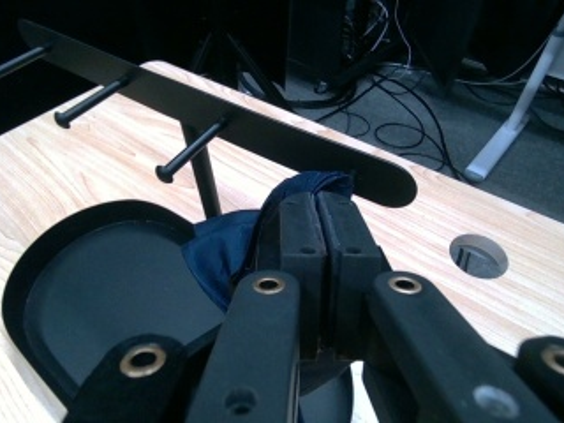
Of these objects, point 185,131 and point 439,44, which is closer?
point 185,131

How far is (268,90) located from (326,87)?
0.341 m

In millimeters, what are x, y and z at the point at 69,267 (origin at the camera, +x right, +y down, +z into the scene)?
(-192, 50, 345)

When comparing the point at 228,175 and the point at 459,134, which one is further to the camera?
the point at 459,134

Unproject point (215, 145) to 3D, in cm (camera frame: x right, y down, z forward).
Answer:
(-7.9, -8.0, 46.1)

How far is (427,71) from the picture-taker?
5.746 feet

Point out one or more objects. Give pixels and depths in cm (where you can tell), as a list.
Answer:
- crossbar (219,110): 17.4 cm
- dark blue cloth (230,247)
- oval tray (89,300): 32.2 cm

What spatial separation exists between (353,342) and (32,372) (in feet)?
0.979

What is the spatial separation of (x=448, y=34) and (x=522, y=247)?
128.6 cm

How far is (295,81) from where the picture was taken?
175.9 centimetres

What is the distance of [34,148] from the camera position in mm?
466

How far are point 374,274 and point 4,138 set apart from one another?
1.827 feet

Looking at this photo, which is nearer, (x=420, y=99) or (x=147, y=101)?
(x=147, y=101)

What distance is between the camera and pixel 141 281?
33.2cm

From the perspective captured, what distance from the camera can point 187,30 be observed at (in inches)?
52.06

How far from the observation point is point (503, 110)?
1.574 metres

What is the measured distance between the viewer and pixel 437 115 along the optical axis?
1.565m

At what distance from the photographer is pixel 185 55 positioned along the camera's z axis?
1.365 meters
